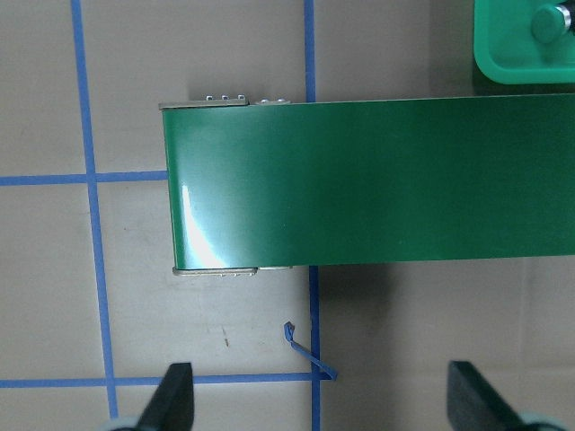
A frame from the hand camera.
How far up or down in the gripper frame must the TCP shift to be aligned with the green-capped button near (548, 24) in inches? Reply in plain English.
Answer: 8.6 in up in the wrist view.
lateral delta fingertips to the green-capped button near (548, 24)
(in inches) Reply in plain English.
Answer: Something like 9.5 in right.
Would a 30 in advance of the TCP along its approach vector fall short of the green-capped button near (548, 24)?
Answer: nope
